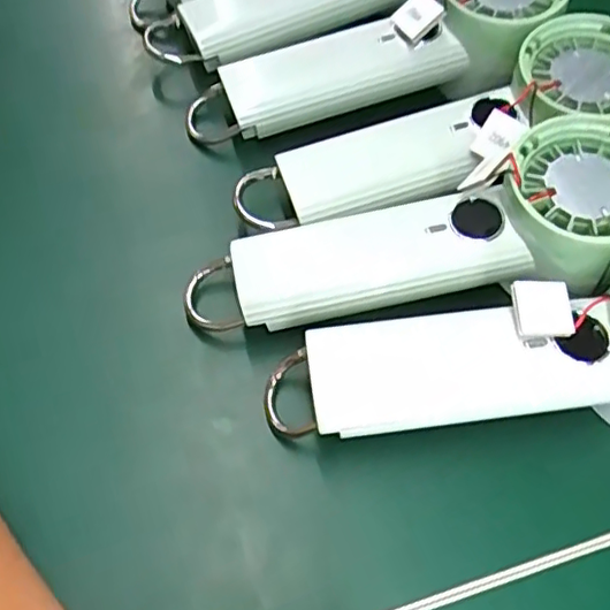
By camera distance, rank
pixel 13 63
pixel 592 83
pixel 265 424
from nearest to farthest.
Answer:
pixel 265 424 → pixel 592 83 → pixel 13 63

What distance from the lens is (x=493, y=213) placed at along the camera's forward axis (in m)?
0.267

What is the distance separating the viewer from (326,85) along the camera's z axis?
0.317m

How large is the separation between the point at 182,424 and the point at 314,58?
7.07 inches

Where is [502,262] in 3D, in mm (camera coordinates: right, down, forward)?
(78, -16, 262)

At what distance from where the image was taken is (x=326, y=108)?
32.0 centimetres

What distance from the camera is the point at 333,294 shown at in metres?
0.261

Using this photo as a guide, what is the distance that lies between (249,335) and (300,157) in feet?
0.273

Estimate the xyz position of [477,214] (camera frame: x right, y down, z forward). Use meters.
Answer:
(0.069, -0.036, 0.268)

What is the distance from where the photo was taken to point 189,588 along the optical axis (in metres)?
0.235

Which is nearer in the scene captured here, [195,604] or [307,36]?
[195,604]

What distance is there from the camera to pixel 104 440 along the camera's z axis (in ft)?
0.897

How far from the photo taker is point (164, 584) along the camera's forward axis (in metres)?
0.238

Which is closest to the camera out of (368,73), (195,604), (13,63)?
(195,604)

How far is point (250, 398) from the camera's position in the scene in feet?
0.879

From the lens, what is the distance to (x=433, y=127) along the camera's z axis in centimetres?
29.5

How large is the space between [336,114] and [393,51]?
0.040 metres

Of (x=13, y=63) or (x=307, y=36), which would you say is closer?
(x=307, y=36)

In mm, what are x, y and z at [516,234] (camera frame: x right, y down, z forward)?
(83, -28, 261)

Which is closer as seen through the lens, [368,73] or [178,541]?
[178,541]

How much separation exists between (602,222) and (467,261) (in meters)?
0.053

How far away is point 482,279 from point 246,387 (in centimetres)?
10.3
